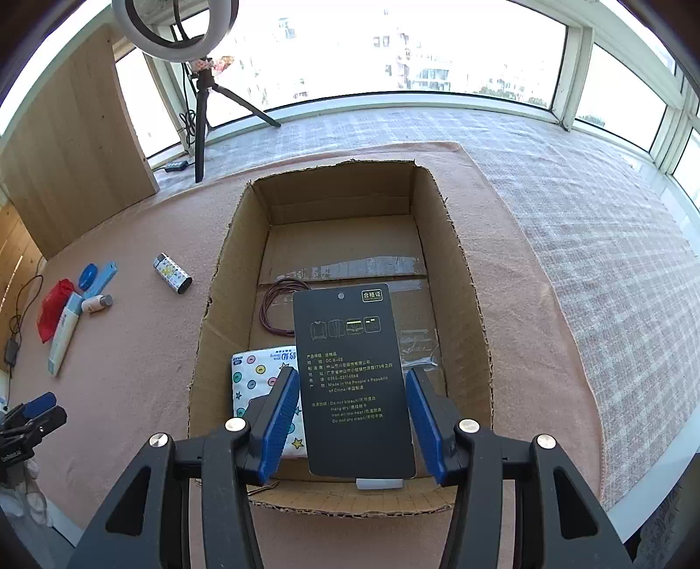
distance between the black card at pixel <350, 380> and the cardboard box at pixel <464, 279>: 97 mm
the surface at <526, 402> distance from viewpoint: 171 mm
estimated depth of the black card at pixel <350, 380>: 122 mm
the surface at <320, 492> z distance from camera: 140 mm
estimated depth of the cardboard box at pixel <464, 279>: 161 mm
